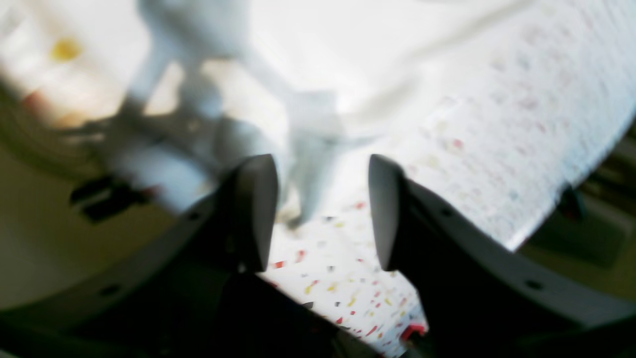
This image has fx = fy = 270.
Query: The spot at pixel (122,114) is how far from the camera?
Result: roughly 4.7 in
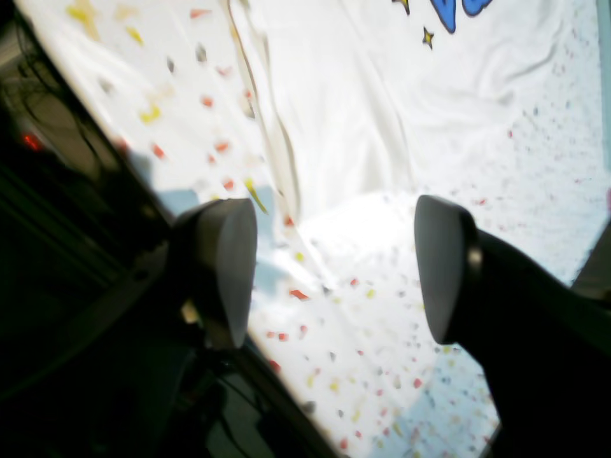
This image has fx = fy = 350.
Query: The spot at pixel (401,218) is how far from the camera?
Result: roughly 13.7 in
